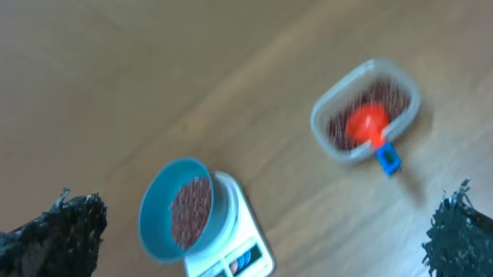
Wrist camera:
1. How far do I shift left or right to line up with the red-orange scoop? Tell me briefly.
Looks like 14.2 cm to the right.
2. How much further along its pointing direction must the tool tip go to reach the level of the red-orange scoop? Tell me briefly.
37.0 cm or so.
